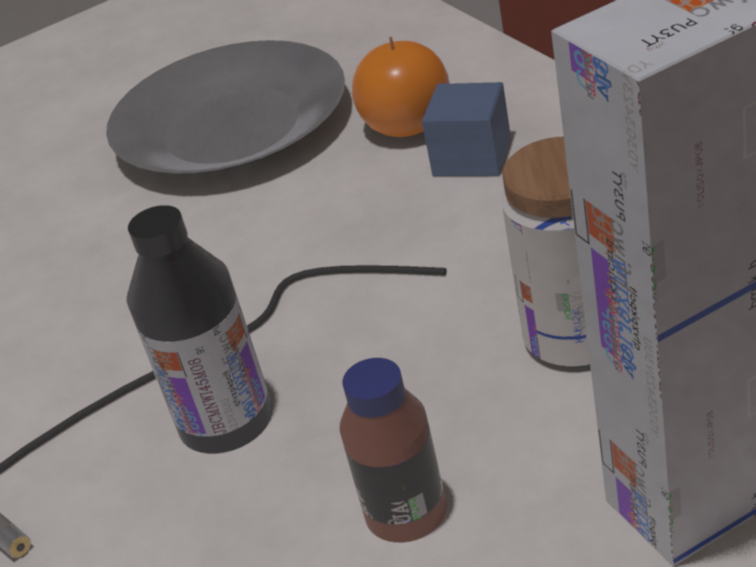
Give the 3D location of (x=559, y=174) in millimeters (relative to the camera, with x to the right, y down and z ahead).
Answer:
(99, -59, 720)

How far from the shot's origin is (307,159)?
3.335 feet

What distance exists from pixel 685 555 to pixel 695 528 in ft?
0.057

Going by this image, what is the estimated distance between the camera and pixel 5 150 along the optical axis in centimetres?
111.6

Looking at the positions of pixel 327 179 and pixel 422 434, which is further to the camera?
pixel 327 179

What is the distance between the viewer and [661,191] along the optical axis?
0.522 m

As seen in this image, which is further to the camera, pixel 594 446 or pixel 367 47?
pixel 367 47

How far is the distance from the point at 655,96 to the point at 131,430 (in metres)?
0.438

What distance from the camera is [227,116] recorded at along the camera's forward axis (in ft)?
3.548

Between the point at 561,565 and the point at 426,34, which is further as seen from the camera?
the point at 426,34

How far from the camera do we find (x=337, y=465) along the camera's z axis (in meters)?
0.758

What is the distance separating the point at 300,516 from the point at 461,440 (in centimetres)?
10.1

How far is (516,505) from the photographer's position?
2.330 feet

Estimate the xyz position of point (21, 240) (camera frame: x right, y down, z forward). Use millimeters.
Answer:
(-270, -32, 1003)

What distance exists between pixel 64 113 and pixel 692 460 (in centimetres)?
70.9

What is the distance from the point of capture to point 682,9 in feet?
1.709

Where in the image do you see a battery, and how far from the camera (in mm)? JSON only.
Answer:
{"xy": [12, 539], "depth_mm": 740}

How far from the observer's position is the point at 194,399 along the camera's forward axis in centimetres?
75.6
